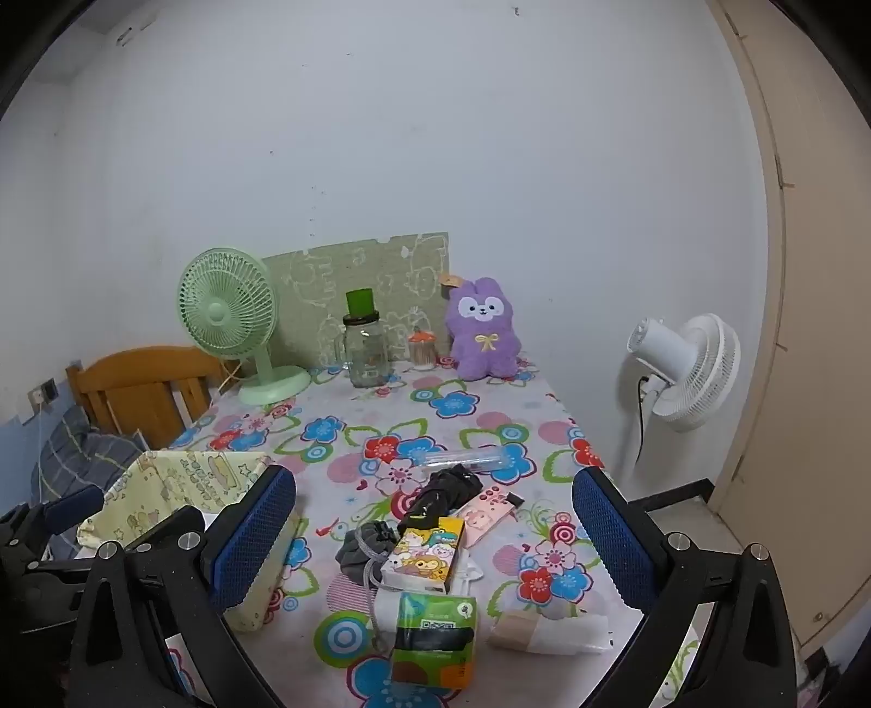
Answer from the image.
- closer to camera (the purple plush rabbit vs the grey drawstring pouch): The grey drawstring pouch
- the purple plush rabbit width (real): 5.0 in
- the cartoon tissue pack at (427,553) depth: 9.3 in
- closer one (the green tissue pack at (436,631), the white fan): The green tissue pack
